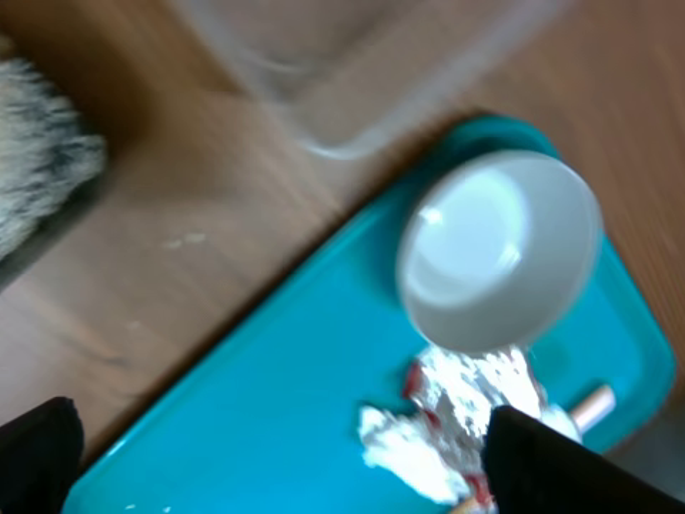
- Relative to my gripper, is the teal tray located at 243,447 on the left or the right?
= left
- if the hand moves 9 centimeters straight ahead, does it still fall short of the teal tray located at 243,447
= Yes
